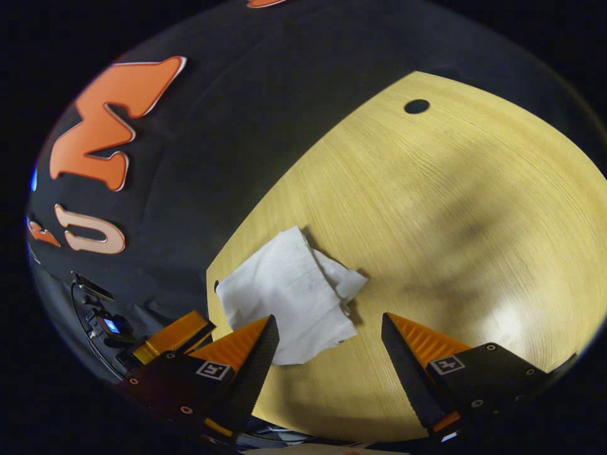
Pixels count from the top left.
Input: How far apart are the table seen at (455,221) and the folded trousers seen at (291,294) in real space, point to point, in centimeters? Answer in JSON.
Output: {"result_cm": 26.7}
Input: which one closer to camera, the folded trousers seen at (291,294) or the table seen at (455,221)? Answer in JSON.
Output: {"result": "table"}
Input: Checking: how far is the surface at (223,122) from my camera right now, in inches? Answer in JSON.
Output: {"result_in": 13.3}
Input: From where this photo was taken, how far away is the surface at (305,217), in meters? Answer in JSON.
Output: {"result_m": 0.416}
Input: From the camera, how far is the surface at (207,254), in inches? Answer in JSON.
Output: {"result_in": 27.9}
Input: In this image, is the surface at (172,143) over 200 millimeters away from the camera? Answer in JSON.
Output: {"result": true}
